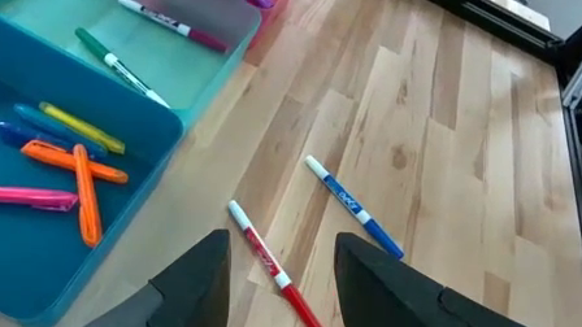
- Is pixel column 131, row 49 or is pixel column 454, row 99 the farther one from the camera?
= pixel column 454, row 99
- Taking pixel column 244, row 256 as the closer one, how much farther is pixel column 291, row 129, in meters?
= 0.109
- Calculate the distance from pixel column 454, row 99 to pixel column 38, row 11. Measure in meters.
= 0.537
- Pixel column 255, row 21 is how far from the camera, in meters?
= 0.459
- If I drew a straight line from pixel column 131, row 49 to pixel column 255, row 21, how long would it be, in meters?
= 0.137
- How far into the scene is pixel column 38, row 11, counting from the camera, in meters?
= 0.427
